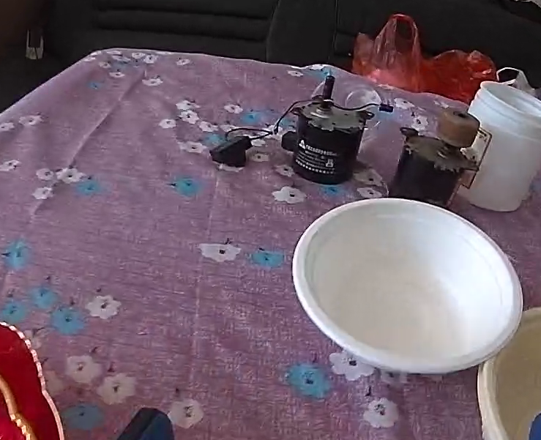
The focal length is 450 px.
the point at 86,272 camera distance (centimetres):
28.5
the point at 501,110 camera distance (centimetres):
35.3
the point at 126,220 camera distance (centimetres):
33.2
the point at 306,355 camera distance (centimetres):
25.1
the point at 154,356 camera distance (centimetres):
24.1
